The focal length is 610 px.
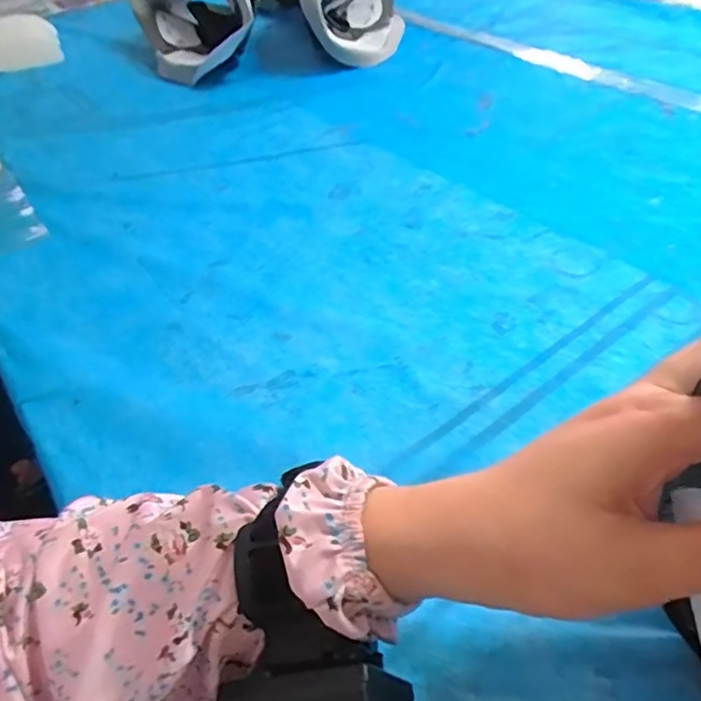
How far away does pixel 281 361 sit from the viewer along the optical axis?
42.3 cm

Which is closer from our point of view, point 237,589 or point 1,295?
point 237,589

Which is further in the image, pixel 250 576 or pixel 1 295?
pixel 1 295

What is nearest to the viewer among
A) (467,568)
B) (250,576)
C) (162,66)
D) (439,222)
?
(467,568)

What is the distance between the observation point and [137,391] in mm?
419

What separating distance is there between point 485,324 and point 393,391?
0.088 m

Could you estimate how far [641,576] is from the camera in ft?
0.566

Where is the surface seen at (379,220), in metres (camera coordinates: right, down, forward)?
(0.026, -0.116, 0.539)

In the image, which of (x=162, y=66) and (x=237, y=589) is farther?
(x=162, y=66)

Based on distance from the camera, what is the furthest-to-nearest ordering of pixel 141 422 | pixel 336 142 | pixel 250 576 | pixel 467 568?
pixel 336 142
pixel 141 422
pixel 250 576
pixel 467 568

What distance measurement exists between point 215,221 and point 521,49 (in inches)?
20.13

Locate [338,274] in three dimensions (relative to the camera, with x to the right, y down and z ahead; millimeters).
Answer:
(-9, -62, 490)

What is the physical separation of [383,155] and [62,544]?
488 millimetres

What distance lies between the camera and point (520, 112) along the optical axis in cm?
65.9

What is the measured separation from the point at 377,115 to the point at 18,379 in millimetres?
475

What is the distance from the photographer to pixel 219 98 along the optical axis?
0.794m

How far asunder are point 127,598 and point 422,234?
14.35 inches

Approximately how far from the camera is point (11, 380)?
1.423 feet

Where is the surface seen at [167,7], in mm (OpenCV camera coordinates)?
(-282, -530, 931)

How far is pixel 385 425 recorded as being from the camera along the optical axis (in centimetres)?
37.8

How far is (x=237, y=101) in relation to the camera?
78.1cm

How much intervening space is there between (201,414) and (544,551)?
10.40 inches

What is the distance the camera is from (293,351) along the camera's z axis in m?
0.430
